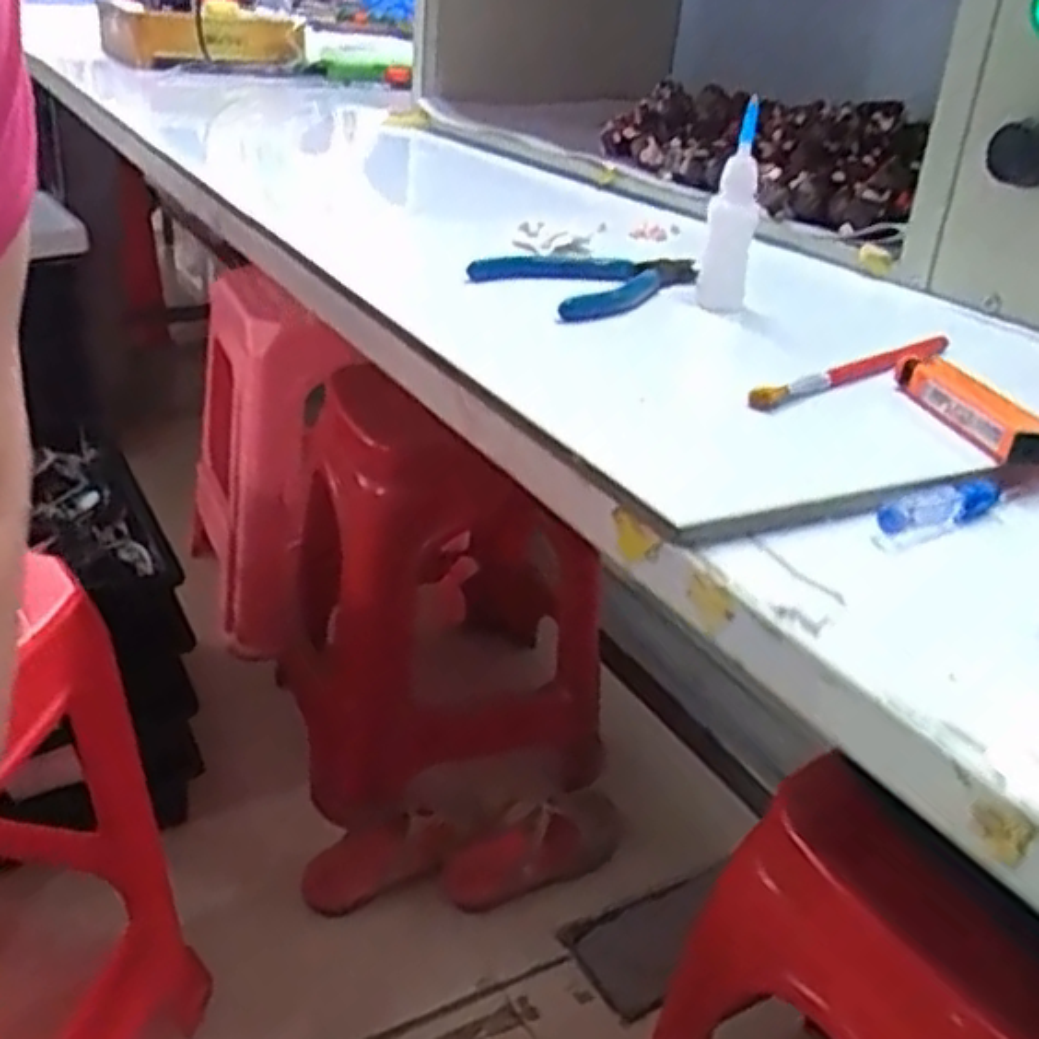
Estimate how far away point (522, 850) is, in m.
1.20
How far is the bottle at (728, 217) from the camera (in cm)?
51.6
